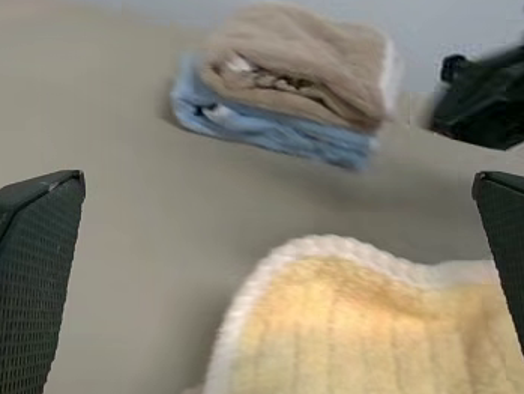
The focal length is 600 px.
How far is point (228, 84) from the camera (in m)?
0.438
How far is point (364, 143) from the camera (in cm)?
44.4
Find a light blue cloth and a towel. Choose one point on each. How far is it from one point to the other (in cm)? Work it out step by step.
Light blue cloth: pixel (203, 110), depth: about 46.3 cm
Towel: pixel (280, 57), depth: about 43.1 cm
Difference in the image plane: about 6.7 cm
Depth difference = 46.3 - 43.1 = 3.2 cm
Total distance = sqrt(difference in the image plane^2 + depth difference^2) = sqrt(6.7^2 + 3.2^2) = 7.4 cm
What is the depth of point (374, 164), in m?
0.491
